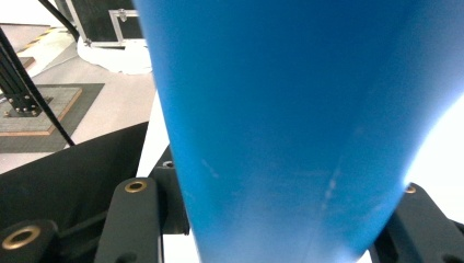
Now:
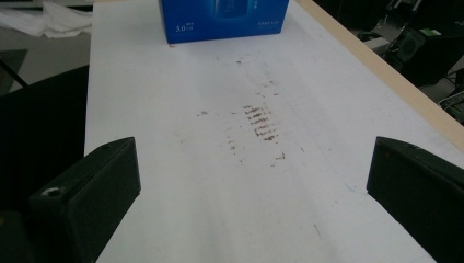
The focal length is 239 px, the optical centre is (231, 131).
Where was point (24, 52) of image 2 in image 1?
[101, 85]
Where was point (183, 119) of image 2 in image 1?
out of view
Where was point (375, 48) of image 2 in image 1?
out of view
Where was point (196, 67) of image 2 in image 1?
hidden
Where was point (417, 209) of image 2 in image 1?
on the gripper
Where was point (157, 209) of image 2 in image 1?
out of view
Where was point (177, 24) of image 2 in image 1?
hidden
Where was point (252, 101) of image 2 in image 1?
out of view
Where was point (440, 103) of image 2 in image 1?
out of view
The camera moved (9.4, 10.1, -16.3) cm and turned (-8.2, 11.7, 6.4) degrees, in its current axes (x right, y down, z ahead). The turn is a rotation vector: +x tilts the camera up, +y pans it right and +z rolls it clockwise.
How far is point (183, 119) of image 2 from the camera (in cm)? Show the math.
Same point in image 1: out of view, so can't triangulate
Depth by eye ≈ 34.4 cm
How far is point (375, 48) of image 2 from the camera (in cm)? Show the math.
Same point in image 1: out of view, so can't triangulate
Depth by eye ≈ 148.1 cm
